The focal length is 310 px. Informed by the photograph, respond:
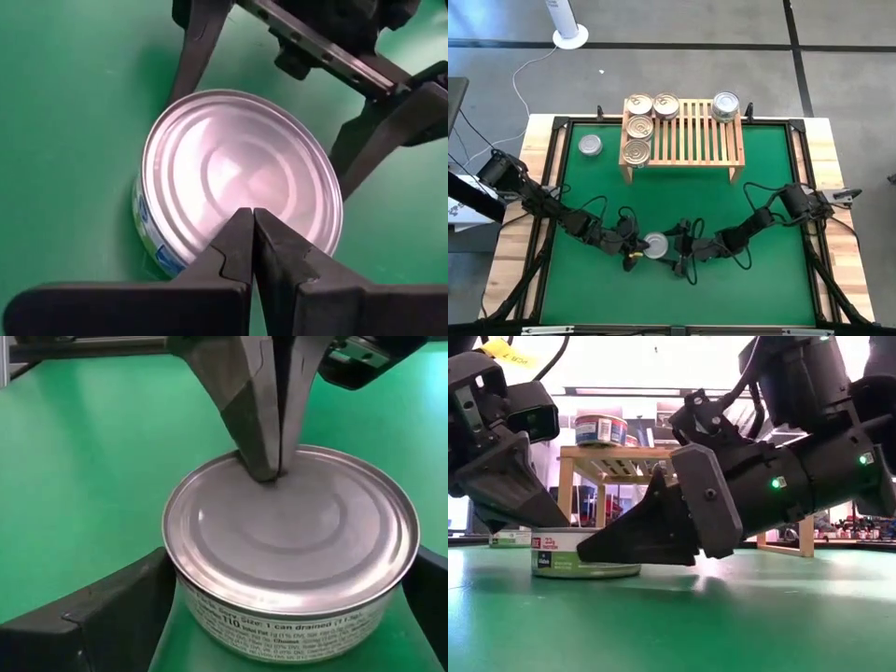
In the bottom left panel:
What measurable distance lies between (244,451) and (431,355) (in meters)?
0.353

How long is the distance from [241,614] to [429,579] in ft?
0.179

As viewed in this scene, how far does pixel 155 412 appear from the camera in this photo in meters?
0.264

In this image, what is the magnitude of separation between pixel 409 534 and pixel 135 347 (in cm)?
41.3

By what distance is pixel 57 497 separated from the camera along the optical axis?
0.184 metres

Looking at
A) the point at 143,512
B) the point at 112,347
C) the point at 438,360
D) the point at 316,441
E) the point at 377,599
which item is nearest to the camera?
the point at 377,599

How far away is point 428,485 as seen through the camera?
0.163 meters

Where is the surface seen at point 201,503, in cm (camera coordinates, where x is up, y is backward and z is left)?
(0.0, -11.1, 0.8)

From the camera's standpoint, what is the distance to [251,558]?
91 mm

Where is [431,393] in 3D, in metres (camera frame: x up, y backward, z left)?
(0.099, -0.258, -0.185)

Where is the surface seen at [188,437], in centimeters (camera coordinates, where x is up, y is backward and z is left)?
(4.7, -22.6, 2.5)

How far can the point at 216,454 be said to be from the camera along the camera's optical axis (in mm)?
206

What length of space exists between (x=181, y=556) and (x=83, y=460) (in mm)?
150

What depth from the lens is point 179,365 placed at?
1.187 feet

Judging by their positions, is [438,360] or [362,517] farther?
[438,360]

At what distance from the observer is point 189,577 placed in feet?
0.288

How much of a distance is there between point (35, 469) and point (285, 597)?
0.625 feet

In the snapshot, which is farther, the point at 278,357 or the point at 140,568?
the point at 278,357

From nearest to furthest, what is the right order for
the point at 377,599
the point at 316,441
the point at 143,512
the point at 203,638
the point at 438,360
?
the point at 377,599 → the point at 203,638 → the point at 143,512 → the point at 316,441 → the point at 438,360

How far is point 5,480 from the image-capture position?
0.665ft

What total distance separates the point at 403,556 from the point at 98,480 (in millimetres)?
169

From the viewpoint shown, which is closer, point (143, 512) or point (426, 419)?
point (143, 512)

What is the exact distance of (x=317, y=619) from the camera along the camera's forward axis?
0.078m
